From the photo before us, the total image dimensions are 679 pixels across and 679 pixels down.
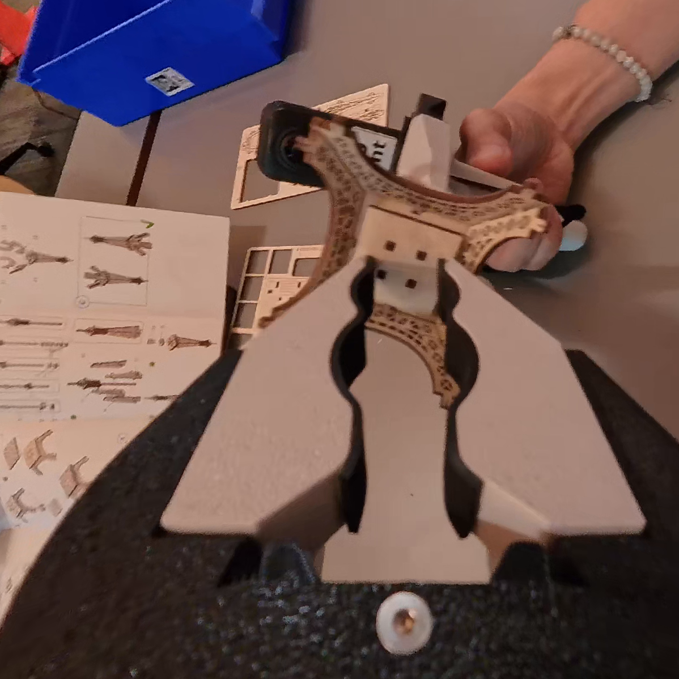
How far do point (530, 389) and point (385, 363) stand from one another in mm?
246

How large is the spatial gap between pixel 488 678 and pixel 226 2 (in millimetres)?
493

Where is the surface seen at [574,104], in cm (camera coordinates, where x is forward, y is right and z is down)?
(25.3, 14.7, -14.6)

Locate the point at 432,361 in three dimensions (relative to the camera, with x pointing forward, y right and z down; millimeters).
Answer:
(150, 33, 7)

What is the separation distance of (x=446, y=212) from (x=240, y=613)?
0.118 meters

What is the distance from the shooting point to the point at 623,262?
0.822ft

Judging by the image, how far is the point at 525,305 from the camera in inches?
11.02

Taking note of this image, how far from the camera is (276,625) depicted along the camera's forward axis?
0.054 m

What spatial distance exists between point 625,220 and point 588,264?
36mm

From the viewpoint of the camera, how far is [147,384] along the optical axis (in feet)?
1.289

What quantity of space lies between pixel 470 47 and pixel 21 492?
49.0 cm

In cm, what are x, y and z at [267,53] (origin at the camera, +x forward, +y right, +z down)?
(45.8, -6.7, -29.0)

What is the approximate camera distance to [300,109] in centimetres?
26.5

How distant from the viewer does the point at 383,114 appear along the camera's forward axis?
14.81 inches

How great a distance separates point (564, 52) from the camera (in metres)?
0.253

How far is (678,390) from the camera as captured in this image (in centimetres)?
22.3

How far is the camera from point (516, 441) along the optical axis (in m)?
0.074

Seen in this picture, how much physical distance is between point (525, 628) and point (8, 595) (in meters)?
0.467
